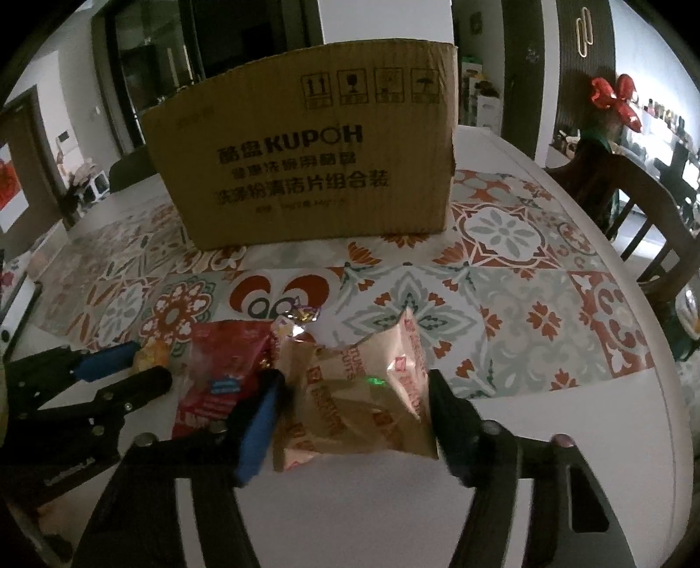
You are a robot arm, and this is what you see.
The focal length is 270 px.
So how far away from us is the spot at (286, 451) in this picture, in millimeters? about 91 millimeters
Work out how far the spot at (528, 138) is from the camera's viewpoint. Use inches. about 75 inches
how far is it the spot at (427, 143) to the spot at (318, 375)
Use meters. about 0.15 meters
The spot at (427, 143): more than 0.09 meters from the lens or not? yes
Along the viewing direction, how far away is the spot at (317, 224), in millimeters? about 204 millimeters
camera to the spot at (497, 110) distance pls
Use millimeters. about 2261 millimeters
